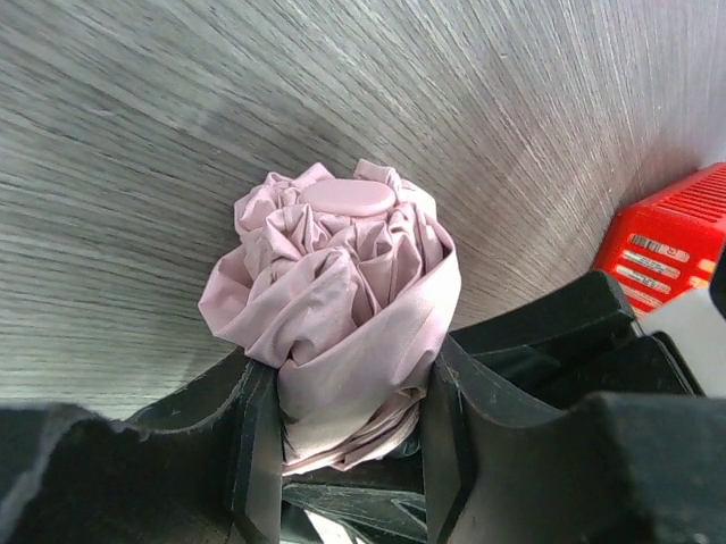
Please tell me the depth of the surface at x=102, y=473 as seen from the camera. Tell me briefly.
Its depth is about 3.8 cm.
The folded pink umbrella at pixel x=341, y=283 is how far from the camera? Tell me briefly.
The folded pink umbrella at pixel x=341, y=283 sits about 9.7 cm away.
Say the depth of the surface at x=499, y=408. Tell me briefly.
7.3 cm, roughly.
